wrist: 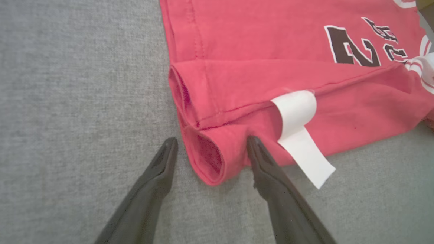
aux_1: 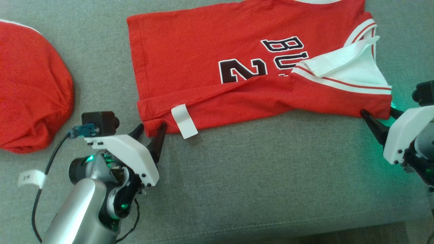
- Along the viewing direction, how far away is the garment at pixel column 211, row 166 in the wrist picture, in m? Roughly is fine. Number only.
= 0.10
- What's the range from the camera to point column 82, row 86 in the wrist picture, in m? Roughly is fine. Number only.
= 0.09
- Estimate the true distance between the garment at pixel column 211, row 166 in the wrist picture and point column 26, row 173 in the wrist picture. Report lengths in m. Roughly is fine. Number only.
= 0.08
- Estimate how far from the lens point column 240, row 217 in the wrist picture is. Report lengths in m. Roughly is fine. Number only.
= 0.10
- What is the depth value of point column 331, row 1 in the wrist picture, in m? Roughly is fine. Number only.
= 0.18
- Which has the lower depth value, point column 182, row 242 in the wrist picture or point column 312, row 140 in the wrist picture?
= point column 182, row 242 in the wrist picture
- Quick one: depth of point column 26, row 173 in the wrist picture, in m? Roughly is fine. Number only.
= 0.07
